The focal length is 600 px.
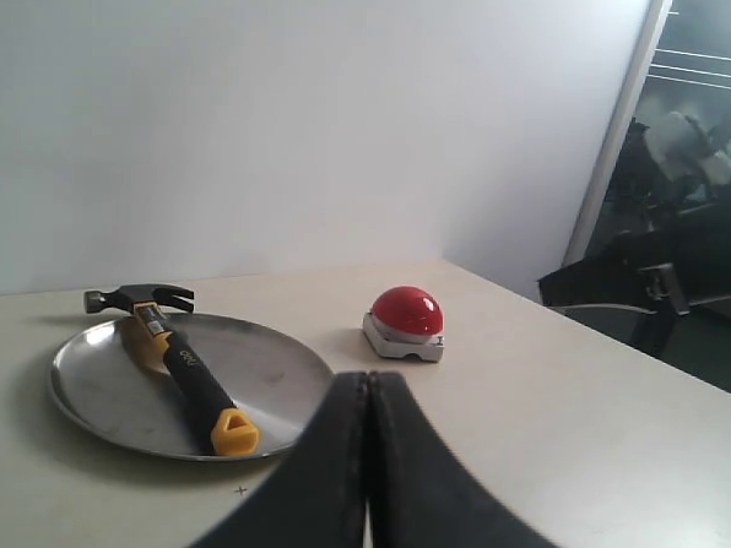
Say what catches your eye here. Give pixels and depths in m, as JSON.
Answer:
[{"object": "plate", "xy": [110, 394], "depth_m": 0.529}, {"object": "red button", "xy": [406, 314], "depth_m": 0.706}, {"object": "hammer", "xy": [180, 369], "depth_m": 0.520}]

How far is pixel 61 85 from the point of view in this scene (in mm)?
629

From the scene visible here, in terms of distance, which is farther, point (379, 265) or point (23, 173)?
point (379, 265)

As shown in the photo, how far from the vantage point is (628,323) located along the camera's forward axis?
2.38 metres

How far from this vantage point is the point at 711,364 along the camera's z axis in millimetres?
2967

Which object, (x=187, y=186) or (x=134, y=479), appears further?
(x=187, y=186)

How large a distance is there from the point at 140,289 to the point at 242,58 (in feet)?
1.08

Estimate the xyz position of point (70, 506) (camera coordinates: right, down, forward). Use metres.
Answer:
(-0.194, 0.153, 0.407)

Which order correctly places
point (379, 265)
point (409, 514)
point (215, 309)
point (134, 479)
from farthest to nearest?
point (379, 265)
point (215, 309)
point (134, 479)
point (409, 514)

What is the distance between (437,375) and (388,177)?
416mm

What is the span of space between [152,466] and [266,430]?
101 mm

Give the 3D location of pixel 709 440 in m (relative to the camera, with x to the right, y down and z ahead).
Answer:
(0.401, 0.194, 0.719)

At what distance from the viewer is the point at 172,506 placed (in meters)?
0.43

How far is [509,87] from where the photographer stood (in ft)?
3.70

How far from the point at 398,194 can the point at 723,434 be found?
23.10 inches

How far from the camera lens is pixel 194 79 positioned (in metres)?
0.72

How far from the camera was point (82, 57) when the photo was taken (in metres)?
0.63

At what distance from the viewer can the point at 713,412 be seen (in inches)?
31.52
